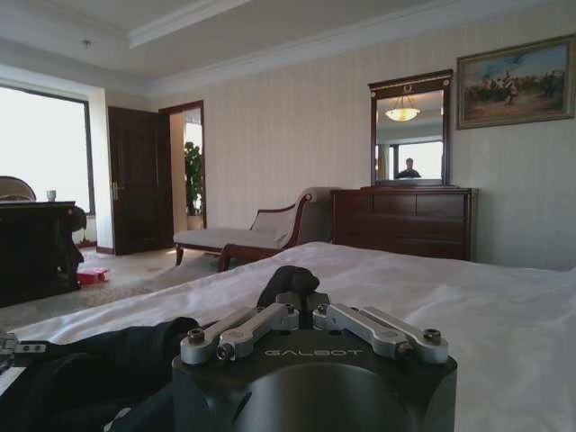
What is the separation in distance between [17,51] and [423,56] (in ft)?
13.344

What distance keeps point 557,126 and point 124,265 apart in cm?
434.4

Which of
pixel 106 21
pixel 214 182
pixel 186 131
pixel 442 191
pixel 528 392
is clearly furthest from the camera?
pixel 186 131

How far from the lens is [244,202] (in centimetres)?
432.6

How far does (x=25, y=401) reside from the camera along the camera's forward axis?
33.8cm

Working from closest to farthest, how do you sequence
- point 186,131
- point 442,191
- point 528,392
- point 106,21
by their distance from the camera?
point 528,392
point 442,191
point 106,21
point 186,131

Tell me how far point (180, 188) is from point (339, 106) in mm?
2881

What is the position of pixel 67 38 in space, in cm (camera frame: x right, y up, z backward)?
(-218.6, 182.3, -352.2)

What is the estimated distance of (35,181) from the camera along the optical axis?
15.424 feet

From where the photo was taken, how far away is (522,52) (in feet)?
8.784

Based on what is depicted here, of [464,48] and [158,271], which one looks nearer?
[464,48]

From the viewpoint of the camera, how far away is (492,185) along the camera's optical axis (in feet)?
9.401

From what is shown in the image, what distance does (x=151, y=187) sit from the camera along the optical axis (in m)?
4.966

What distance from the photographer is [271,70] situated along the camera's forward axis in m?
3.962

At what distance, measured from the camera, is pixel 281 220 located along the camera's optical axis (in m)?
3.863

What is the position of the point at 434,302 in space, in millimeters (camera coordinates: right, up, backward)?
(340, -192, -796)

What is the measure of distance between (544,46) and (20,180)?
5.135m

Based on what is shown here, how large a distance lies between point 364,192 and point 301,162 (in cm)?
105.8

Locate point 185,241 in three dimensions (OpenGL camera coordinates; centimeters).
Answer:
(-108.9, -25.6, -389.6)

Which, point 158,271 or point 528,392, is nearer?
point 528,392

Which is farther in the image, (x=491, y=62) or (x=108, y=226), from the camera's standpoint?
(x=108, y=226)

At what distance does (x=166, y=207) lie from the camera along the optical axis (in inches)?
201.88

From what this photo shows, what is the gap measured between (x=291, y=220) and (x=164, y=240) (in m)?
2.553
